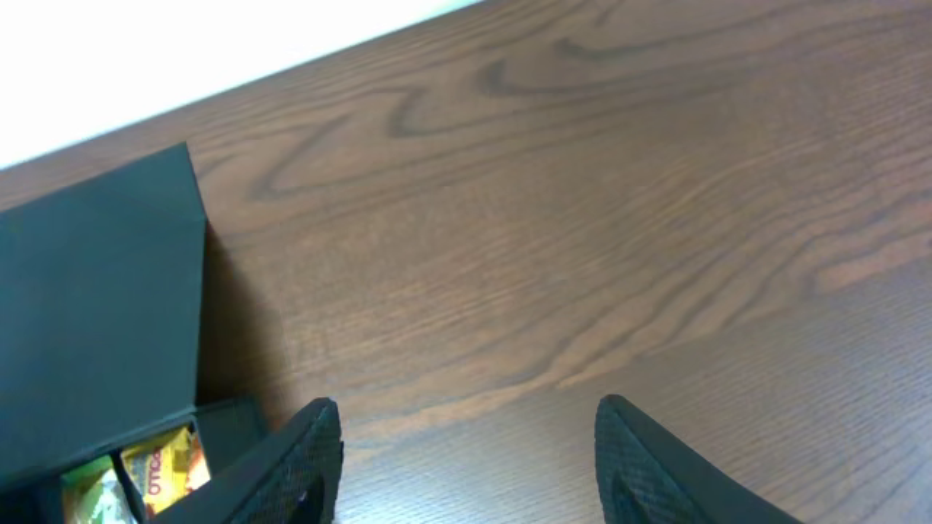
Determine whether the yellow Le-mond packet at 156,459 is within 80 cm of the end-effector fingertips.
Yes
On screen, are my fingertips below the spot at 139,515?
No
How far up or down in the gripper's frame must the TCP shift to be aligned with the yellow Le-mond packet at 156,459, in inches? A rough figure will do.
down: 8
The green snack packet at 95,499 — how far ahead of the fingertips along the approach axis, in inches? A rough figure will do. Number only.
7
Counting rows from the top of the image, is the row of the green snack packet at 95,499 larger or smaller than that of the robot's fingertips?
Larger
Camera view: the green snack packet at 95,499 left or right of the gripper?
left
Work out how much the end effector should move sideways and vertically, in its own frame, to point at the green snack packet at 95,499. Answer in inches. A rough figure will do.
left: 11, down: 9
